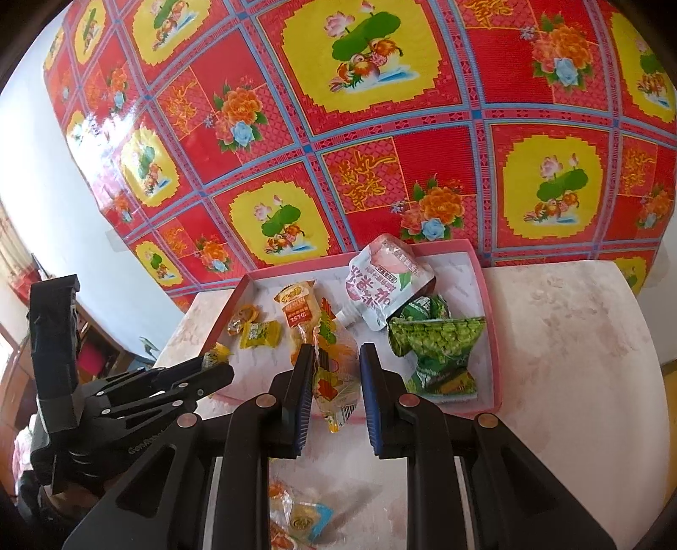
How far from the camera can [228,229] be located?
0.979ft

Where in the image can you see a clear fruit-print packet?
(337, 377)

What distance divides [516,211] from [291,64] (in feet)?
0.769

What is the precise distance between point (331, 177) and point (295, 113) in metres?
0.069

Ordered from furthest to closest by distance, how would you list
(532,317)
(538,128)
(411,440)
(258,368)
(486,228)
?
(258,368), (486,228), (532,317), (538,128), (411,440)

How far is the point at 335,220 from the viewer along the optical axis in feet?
0.847

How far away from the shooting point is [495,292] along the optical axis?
0.709ft

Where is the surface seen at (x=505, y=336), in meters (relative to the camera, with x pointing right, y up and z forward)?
(0.138, -0.043, 0.181)

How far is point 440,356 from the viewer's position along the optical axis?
0.495ft

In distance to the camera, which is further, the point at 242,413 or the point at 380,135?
the point at 380,135

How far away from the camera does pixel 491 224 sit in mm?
213

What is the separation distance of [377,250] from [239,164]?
16.5 centimetres

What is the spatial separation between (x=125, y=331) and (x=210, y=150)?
122.8cm

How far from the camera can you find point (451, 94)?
14.3cm

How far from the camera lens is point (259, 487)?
1.70 inches

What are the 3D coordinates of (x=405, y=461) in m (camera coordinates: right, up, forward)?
(0.045, -0.121, 0.144)

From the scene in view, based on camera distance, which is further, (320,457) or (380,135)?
(380,135)

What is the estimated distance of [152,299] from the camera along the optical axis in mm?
563
